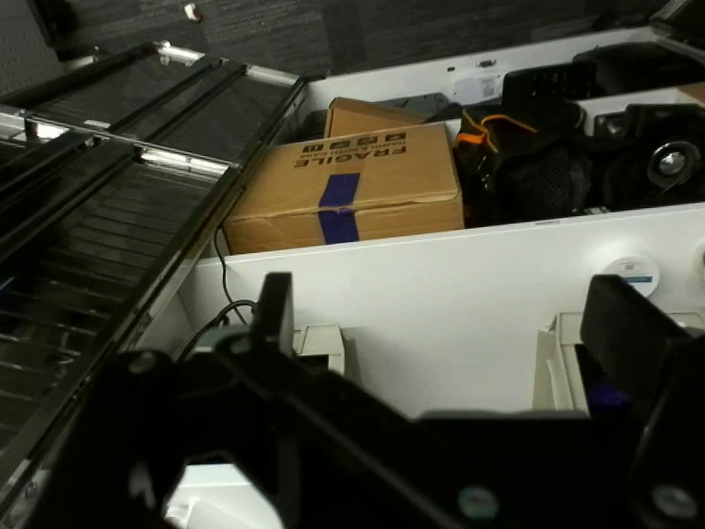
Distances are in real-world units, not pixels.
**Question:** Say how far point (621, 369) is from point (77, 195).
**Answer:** Just about 69.3cm.

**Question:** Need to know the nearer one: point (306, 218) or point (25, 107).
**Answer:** Should be point (306, 218).

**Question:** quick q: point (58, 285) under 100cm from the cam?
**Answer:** Yes.

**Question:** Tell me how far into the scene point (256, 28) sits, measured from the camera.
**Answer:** Point (256, 28) sits about 151.3cm away.

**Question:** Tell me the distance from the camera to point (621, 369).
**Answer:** 13.7cm, roughly.

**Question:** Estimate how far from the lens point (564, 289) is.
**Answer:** About 60.8cm from the camera.

